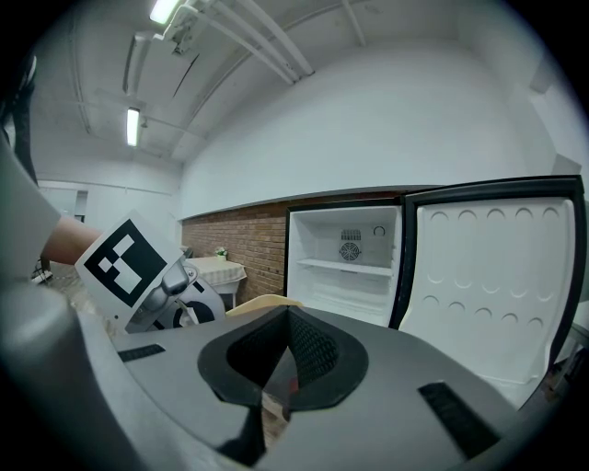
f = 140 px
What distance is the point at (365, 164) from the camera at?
~771 mm
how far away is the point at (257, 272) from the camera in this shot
~1418 mm
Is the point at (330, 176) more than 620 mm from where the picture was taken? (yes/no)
yes
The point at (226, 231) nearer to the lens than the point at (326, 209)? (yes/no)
no
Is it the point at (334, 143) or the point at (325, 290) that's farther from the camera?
the point at (334, 143)
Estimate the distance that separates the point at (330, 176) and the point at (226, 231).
~1491 mm
